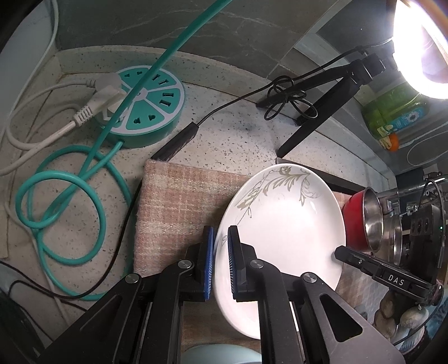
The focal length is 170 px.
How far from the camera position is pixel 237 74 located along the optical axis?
21.2 centimetres

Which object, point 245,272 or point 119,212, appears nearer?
point 245,272

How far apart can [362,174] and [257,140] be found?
1.258 feet

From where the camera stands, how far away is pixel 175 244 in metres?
0.139

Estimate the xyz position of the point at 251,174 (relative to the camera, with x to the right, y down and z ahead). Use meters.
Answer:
(0.040, -0.015, 0.226)

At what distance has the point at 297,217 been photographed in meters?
0.184

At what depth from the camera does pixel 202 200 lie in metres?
0.158

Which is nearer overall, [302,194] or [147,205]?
[147,205]

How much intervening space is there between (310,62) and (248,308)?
420 mm

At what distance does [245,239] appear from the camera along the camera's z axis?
0.506 ft

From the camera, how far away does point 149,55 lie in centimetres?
17.0

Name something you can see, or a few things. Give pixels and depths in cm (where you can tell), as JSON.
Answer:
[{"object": "coiled teal cable", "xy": [64, 202]}, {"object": "teal round power strip", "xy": [146, 109], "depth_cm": 16.3}, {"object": "checked cloth", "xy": [179, 207], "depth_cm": 14.8}]

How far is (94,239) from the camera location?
0.137 meters

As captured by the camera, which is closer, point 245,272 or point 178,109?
point 245,272

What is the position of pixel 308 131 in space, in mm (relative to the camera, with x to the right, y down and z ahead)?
(117, -73, 203)

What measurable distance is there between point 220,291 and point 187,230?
61 millimetres

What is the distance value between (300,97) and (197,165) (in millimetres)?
145

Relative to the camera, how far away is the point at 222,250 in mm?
123
